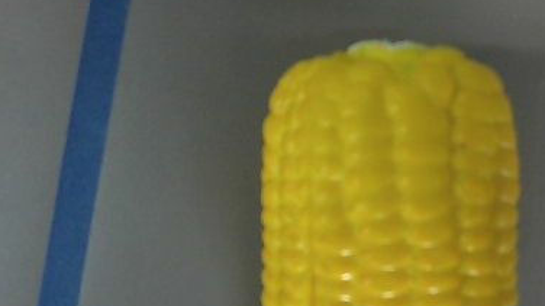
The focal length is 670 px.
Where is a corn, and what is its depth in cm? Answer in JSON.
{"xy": [390, 197], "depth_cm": 11.8}
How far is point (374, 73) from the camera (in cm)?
12.3
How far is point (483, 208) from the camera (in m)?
0.121
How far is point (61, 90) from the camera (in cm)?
16.6
